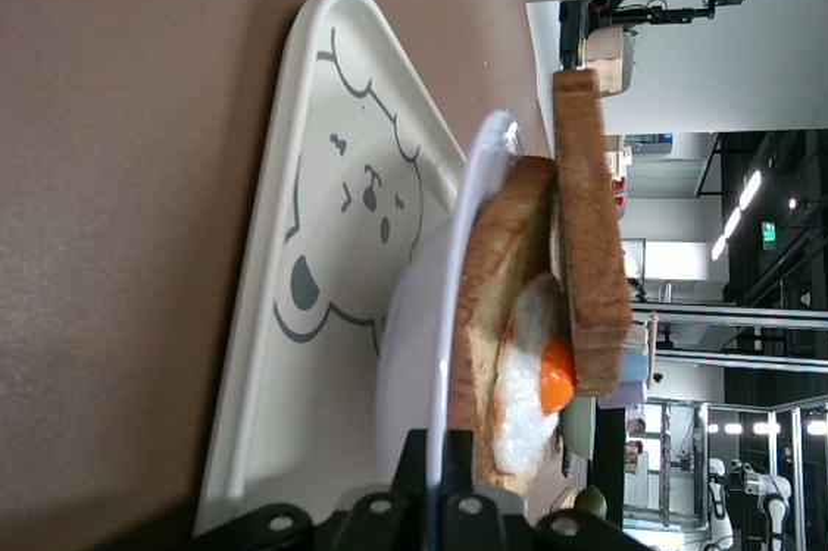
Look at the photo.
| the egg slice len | 0.07 m |
